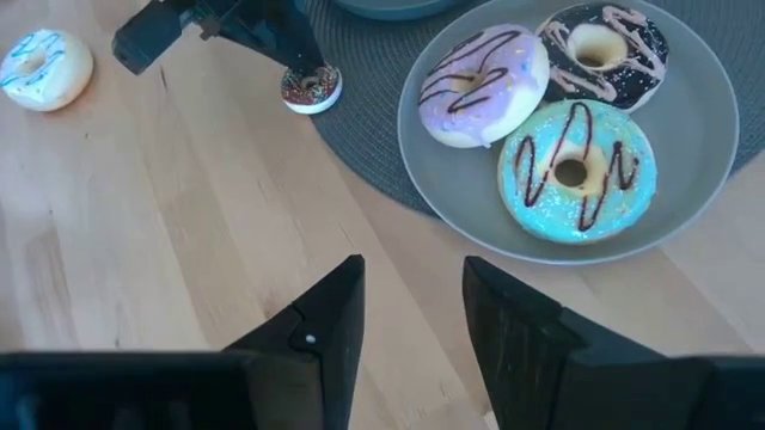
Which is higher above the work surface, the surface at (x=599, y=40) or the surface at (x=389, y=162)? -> The surface at (x=599, y=40) is higher.
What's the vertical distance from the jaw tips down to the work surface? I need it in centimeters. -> The tips are 14.2 cm up.
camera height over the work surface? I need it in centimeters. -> The camera is at 25.1 cm.
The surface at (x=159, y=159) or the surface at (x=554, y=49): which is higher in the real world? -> The surface at (x=554, y=49) is higher.
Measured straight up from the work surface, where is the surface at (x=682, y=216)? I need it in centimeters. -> Its height is 1.9 cm.
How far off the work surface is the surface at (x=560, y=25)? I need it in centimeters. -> Its height is 3.3 cm.
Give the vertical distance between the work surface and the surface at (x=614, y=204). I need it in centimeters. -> It's 3.6 cm up.
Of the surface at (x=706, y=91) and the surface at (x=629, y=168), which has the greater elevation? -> The surface at (x=629, y=168) is higher.
